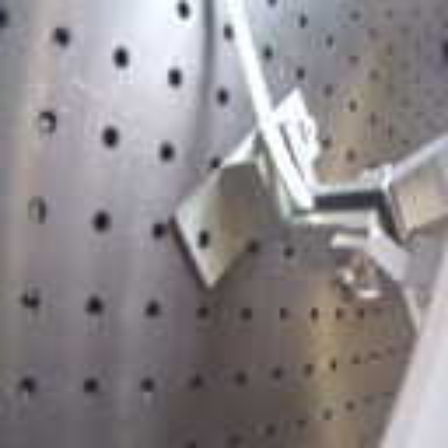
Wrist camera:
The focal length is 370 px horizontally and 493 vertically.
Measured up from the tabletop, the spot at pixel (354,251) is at seven centimetres.
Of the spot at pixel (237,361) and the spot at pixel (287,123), the spot at pixel (287,123) is higher.
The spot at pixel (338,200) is five centimetres above the tabletop.
